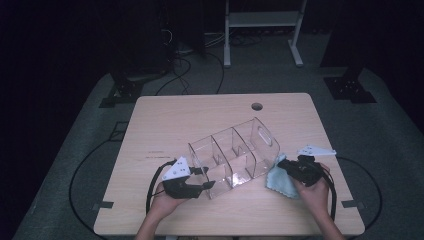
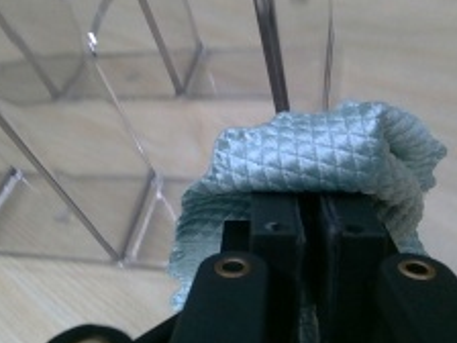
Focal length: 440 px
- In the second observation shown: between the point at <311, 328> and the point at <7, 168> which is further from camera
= point at <7, 168>
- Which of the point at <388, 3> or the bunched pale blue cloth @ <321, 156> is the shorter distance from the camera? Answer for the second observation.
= bunched pale blue cloth @ <321, 156>
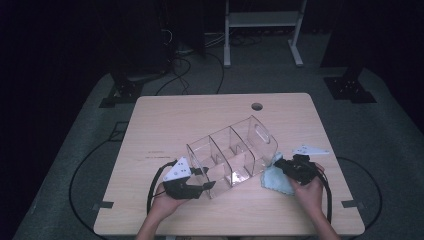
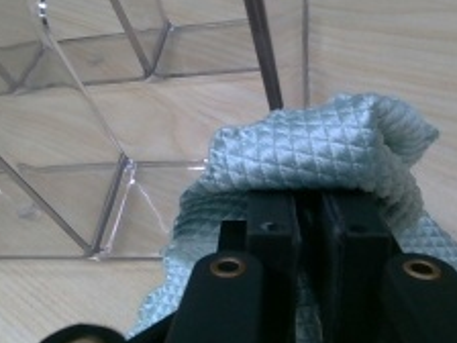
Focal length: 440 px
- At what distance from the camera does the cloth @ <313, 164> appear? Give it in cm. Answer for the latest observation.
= 8.7
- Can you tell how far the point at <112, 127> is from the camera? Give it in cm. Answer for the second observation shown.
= 25.0
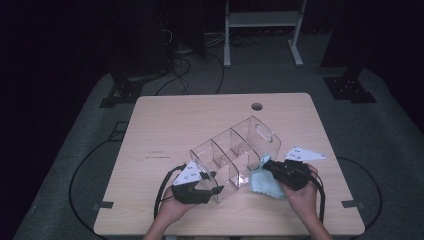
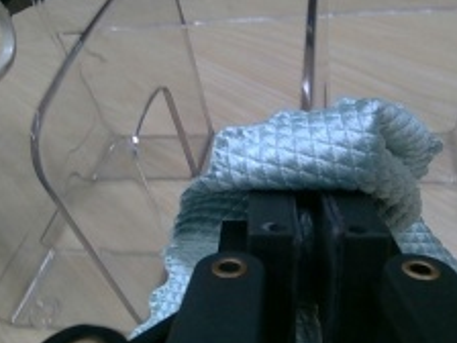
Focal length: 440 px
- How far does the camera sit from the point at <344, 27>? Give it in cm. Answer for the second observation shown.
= 26.0
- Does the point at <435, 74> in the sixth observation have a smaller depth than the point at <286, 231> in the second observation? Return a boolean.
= False
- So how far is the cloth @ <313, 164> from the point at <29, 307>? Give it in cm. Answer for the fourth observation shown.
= 13.4
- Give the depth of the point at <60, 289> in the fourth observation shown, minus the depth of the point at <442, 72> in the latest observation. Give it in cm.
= -13.9
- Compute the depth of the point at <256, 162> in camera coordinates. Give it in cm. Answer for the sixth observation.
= 9.0
